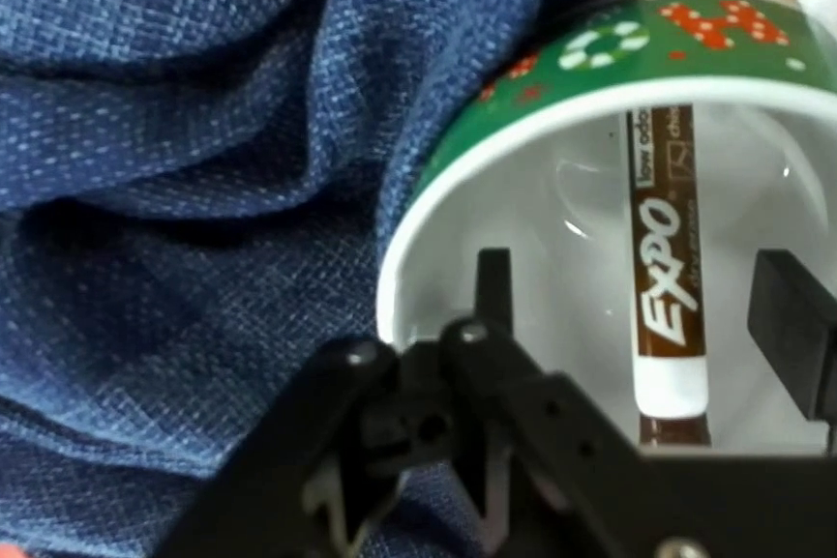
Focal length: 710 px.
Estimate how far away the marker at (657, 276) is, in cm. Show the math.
Actual size ≈ 1.5 cm
Edges: (634, 278), (701, 274)
Size in pixels = √((701 - 634)² + (278 - 274)²) = 67 px
Depth = focal length × actual size / size in pixels = 710 × 1.5 / 67 = 15.9 cm
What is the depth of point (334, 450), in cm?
9.4
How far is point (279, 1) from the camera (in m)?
0.170
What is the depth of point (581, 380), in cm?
18.6
